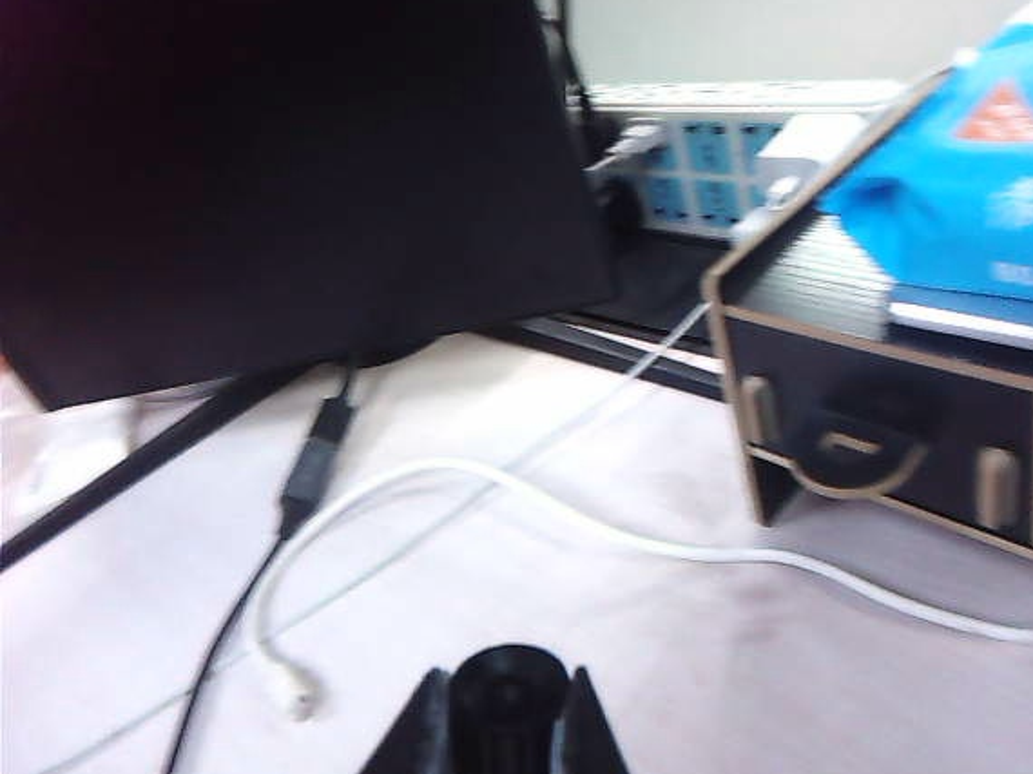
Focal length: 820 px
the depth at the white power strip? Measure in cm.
Roughly 51.7 cm.
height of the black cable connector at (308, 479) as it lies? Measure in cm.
Roughly 2.1 cm.
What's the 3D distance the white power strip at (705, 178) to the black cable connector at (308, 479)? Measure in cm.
Roughly 29.4 cm.
